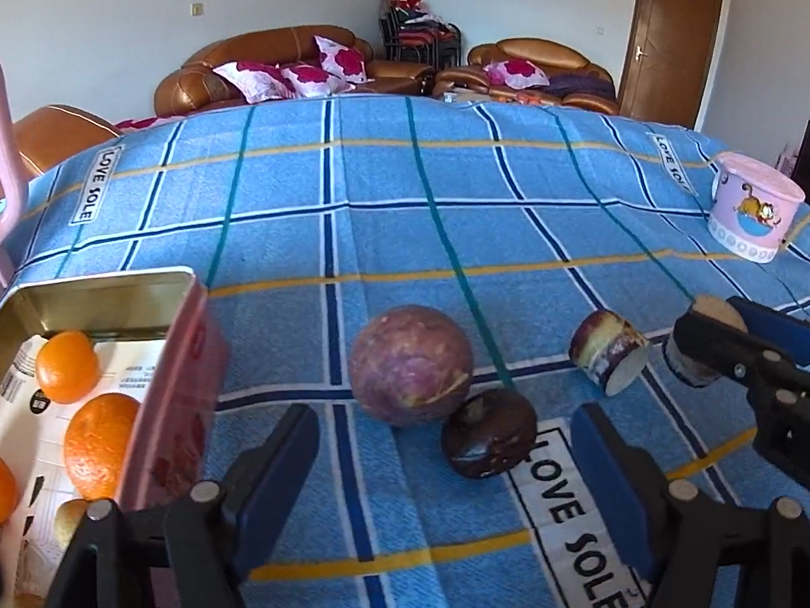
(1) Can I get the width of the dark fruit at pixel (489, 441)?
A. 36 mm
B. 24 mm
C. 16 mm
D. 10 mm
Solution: A
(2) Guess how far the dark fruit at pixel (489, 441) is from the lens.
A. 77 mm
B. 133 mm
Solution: B
